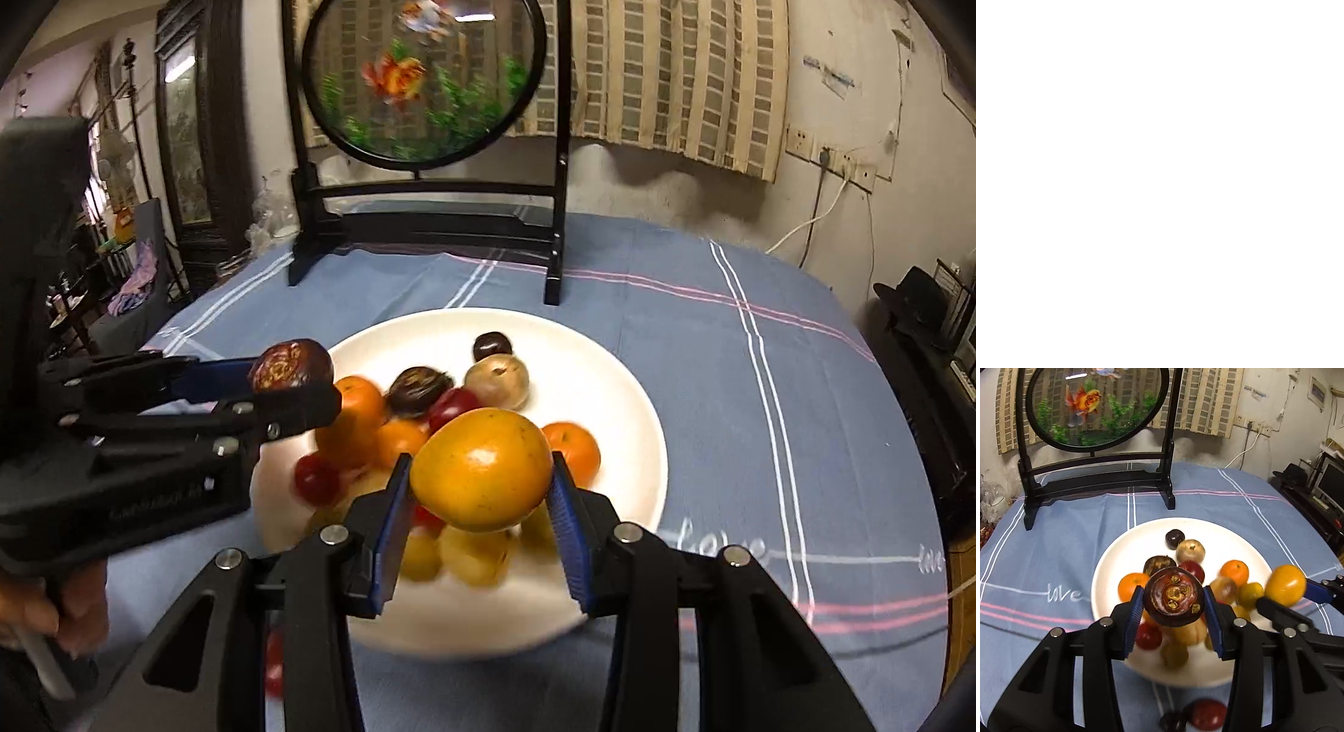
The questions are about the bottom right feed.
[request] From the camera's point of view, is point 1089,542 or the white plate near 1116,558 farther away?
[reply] point 1089,542
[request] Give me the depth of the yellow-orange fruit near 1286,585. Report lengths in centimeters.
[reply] 10.5
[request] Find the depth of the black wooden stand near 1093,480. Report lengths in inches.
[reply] 13.9
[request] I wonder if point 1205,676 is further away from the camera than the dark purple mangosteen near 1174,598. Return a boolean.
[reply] true
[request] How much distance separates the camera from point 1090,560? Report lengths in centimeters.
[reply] 25.4
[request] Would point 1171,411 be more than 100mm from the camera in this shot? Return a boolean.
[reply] true
